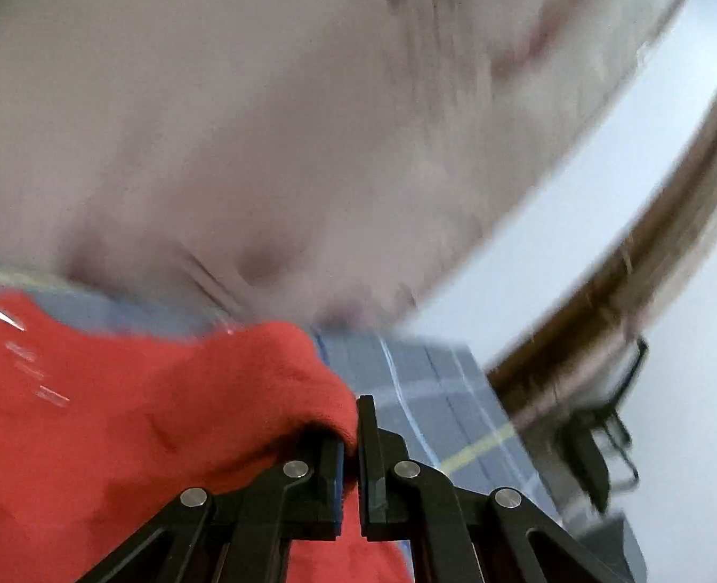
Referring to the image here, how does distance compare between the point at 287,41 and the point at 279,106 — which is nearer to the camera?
the point at 287,41

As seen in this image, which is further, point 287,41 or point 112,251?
point 112,251

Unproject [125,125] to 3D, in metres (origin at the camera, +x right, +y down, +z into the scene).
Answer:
(-0.135, -0.102, 0.139)

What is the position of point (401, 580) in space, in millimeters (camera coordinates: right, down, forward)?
(38, 228, 185)

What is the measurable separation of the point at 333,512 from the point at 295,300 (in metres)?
0.266

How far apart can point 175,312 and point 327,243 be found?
0.480 ft

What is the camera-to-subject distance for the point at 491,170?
1.003ft

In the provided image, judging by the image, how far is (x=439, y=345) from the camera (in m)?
0.570

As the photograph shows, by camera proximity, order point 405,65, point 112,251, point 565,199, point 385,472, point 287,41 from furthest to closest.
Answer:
point 565,199
point 112,251
point 405,65
point 287,41
point 385,472

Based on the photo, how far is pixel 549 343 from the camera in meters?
1.057

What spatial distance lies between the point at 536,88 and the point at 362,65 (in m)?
0.205

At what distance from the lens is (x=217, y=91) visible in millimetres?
148

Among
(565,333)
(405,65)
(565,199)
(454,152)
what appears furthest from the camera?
(565,333)

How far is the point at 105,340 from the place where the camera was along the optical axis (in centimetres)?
19.1

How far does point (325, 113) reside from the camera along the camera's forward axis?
17.8cm

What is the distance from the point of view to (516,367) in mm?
1072

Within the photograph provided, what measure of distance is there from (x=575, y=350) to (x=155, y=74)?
123.5cm

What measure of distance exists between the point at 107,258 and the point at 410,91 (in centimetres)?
24.3

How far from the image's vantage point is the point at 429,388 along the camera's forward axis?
0.448m

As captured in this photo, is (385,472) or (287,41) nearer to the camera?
(385,472)

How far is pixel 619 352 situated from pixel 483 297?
104.9 cm

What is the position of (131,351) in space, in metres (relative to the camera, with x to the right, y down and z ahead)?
(-0.170, 0.042, 0.201)

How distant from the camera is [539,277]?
0.591 m
